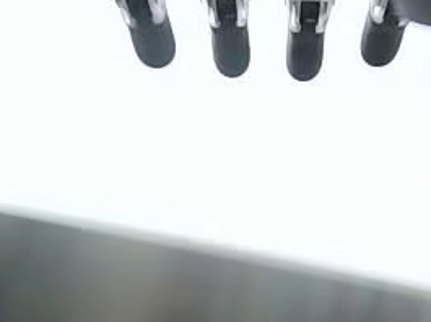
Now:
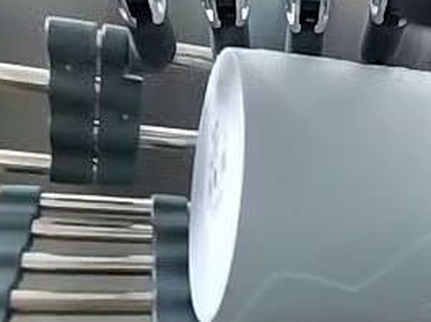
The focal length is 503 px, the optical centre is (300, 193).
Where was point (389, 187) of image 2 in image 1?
out of view
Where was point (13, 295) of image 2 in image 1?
out of view
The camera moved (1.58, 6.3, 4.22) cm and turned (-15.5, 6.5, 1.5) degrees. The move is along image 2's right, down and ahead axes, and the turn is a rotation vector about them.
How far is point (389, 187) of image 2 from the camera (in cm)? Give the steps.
Same point in image 1: out of view, so can't triangulate
Depth by eye ~ 10.7 cm
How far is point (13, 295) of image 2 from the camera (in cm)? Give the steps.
Same point in image 1: out of view, so can't triangulate
Depth by eye ~ 14.4 cm
